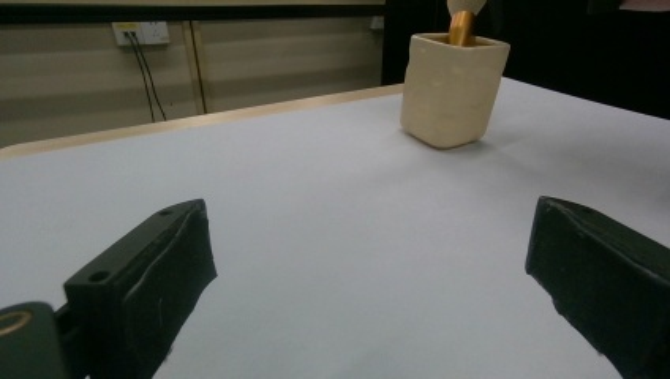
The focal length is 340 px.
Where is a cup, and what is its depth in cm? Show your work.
Position in the image: (452, 89)
Edge pixels: (443, 147), (459, 47)
Apparent span = √((459 − 443)² + (147 − 47)²) = 101 px
True span ≈ 10.1 cm
Distance from the camera = focal length × true span / apparent span = 340 × 10.1 / 101 = 34.0 cm
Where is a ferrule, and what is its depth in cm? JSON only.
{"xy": [460, 29], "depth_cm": 33.8}
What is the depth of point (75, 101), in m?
1.19
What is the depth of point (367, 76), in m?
1.90
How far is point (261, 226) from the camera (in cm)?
25.6
